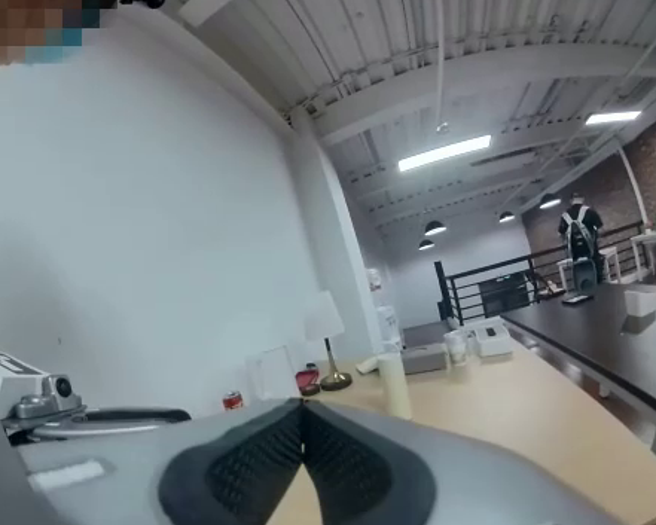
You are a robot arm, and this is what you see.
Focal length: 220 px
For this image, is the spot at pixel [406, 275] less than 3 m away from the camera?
No
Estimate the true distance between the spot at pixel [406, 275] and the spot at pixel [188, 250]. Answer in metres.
About 5.62 m.
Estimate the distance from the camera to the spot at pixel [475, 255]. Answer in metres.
It's about 5.28 m away.
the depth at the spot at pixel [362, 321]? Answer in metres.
Roughly 1.68 m.
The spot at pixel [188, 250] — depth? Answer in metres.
0.69 m or so.
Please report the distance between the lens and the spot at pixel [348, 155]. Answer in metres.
The spot at pixel [348, 155] sits about 3.13 m away.
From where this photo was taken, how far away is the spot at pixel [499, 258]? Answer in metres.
It's 5.10 m away.
